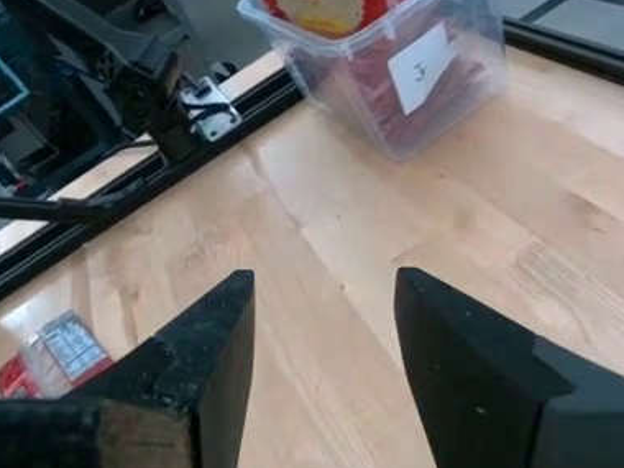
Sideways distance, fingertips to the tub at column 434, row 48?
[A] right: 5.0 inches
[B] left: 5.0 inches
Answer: A
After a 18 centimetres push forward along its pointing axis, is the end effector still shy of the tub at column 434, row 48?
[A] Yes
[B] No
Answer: A
